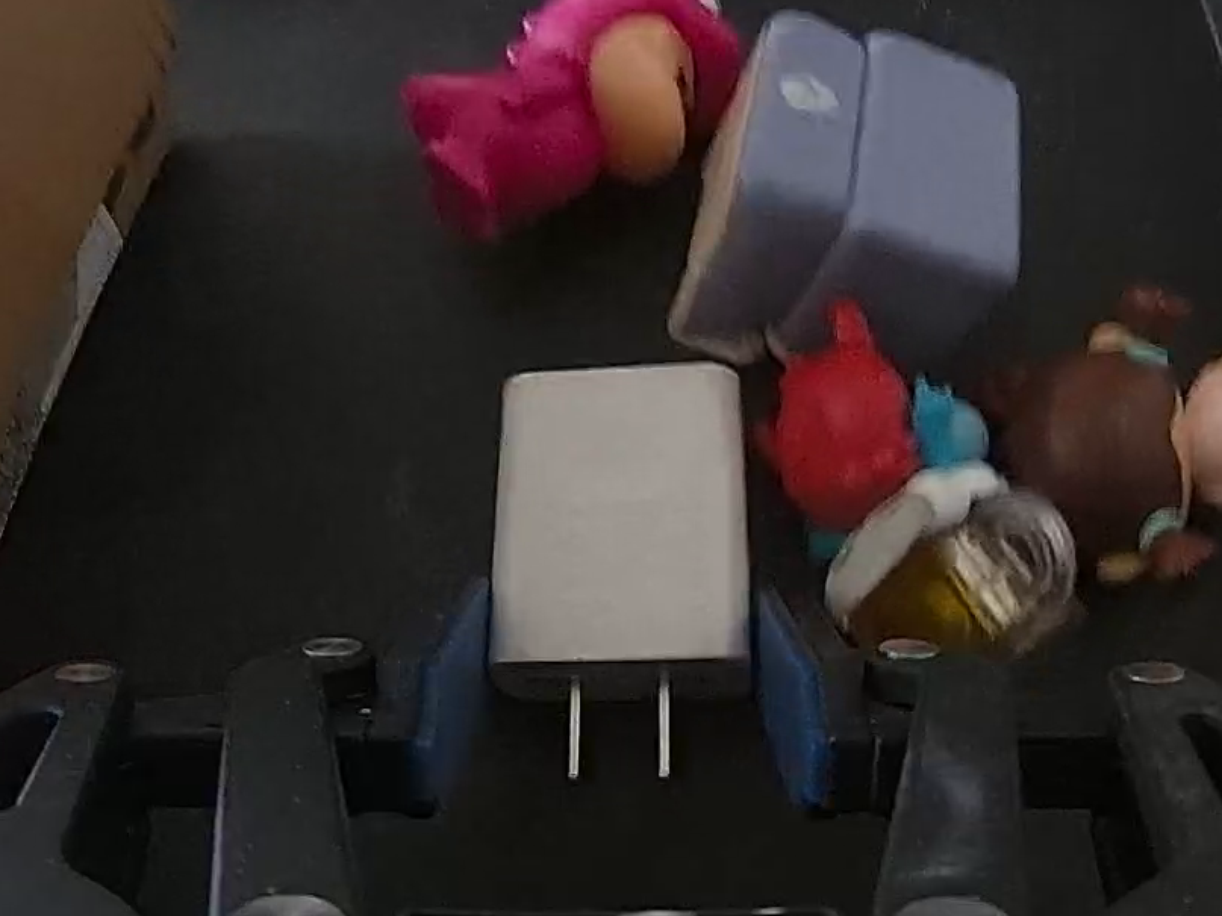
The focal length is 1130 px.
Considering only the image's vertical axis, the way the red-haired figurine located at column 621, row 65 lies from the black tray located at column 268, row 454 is up.
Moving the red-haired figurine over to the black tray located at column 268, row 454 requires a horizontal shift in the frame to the left.
